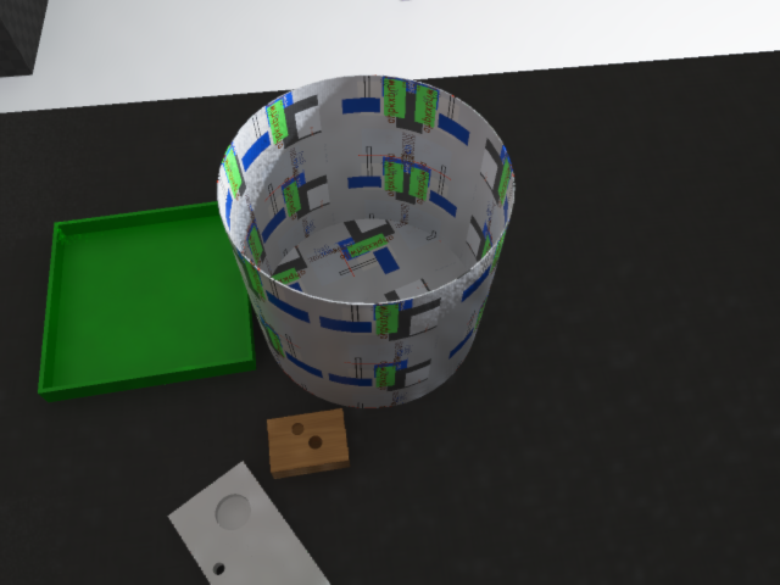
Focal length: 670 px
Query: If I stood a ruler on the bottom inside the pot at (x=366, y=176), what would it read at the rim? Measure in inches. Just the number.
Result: 8
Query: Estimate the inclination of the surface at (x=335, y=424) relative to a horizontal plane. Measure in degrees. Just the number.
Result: 0
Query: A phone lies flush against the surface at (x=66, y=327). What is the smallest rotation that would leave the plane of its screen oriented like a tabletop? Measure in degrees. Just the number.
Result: 0
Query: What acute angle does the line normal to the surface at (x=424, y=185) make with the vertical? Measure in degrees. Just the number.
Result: 89
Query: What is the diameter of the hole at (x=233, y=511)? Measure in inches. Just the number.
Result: 1
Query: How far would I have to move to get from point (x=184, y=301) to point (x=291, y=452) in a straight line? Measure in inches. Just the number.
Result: 8
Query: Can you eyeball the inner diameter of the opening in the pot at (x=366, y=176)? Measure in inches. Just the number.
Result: 9
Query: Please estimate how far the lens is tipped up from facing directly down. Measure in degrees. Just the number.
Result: 31
